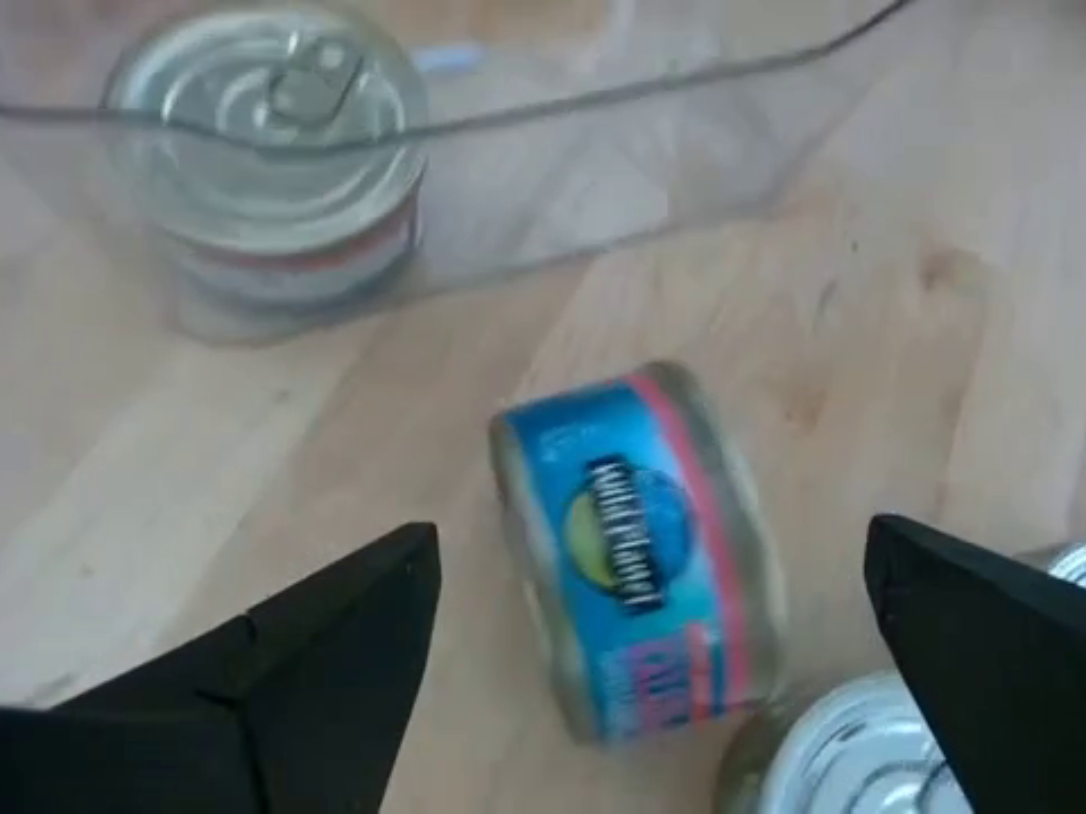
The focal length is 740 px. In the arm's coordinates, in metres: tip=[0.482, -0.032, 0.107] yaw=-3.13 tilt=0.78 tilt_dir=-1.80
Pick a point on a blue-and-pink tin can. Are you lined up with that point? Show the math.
Blue-and-pink tin can: pixel (645, 575)
Where the gripper would land if lowered straight down: (603, 576)
Gap right in the image ≈ 0.008 m
Gap up in the image ≈ 0.000 m
Image right, in the arm's axes = (cos(yaw), sin(yaw)) = (cos(-3.13), sin(-3.13)) = (-1.000, -0.012)
Image up, in the arm's axes = (-sin(yaw), cos(yaw)) = (0.012, -1.000)
Move = gap right × image right + gap up × image up = 0.008 × (-1.000, -0.012) + 0.000 × (0.012, -1.000) = (-0.008, 0.000) m
Target = tip + move = (0.482, -0.032) + (-0.008, 0.000) = (0.474, -0.032) m
Length of the move = √((-0.008)² + 0.000²) = 0.008 m
Lined up (within 0.02 m)? 0.008 < 0.02, so yes
